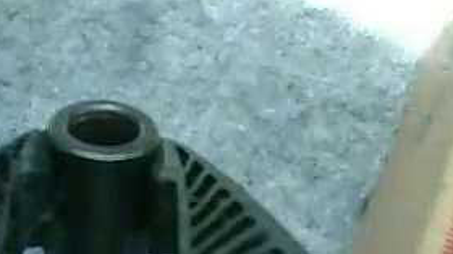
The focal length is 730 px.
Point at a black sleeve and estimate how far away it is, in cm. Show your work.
Location: (96, 191)
Opposite edges: (54, 214), (153, 215)
Size in pixels = √((153 − 54)² + (215 − 214)²) = 99 px
True size ≈ 1.5 cm
Distance = focal length × true size / size in pixels = 730 × 1.5 / 99 = 11.1 cm
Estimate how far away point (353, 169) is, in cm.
19.5
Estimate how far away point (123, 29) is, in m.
0.206
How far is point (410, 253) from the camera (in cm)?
14.4
